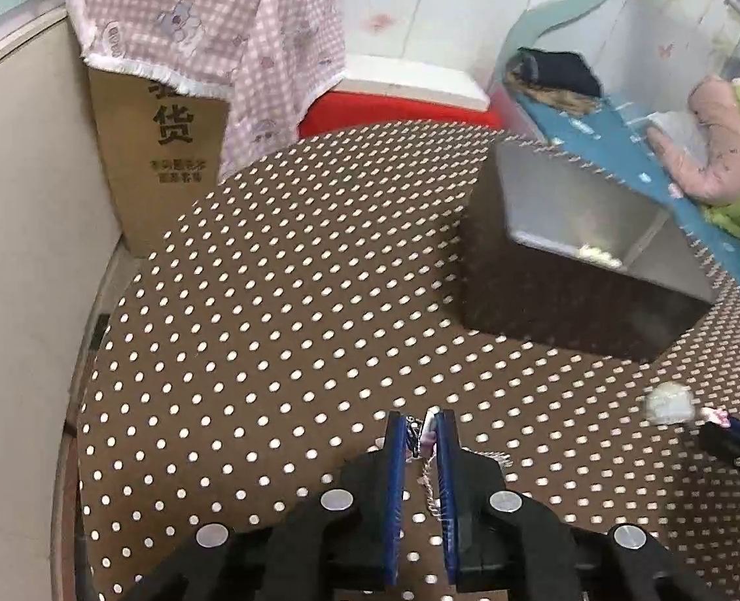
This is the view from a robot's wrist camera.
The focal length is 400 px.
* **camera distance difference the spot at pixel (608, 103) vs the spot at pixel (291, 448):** 132 centimeters.
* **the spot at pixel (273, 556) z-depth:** 6 centimeters.
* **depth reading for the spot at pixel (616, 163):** 110 centimeters.
